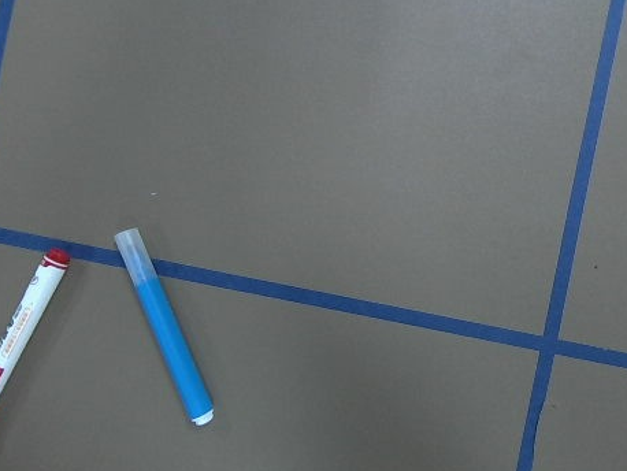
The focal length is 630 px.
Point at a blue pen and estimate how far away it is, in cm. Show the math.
Location: (160, 316)
Edge pixels: (125, 230), (205, 422)
Apparent size = √((205 − 125)² + (422 − 230)²) = 208 px
Real size ≈ 13.3 cm
Depth = focal length × real size ÷ apparent size = 630 × 13.3 ÷ 208 = 40.3 cm
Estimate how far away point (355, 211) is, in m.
0.42
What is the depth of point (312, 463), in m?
0.41
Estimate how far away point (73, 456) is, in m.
0.41
